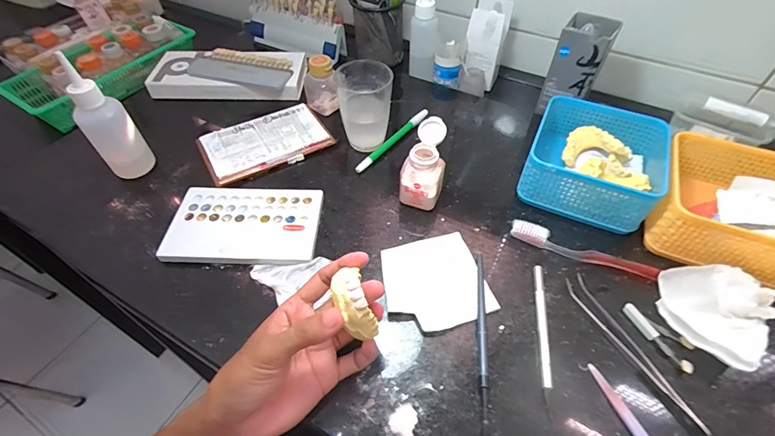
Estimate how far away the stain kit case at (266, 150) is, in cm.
50.2
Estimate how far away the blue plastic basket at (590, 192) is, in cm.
44.4
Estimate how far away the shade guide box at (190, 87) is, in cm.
57.8
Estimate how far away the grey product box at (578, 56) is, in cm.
50.7
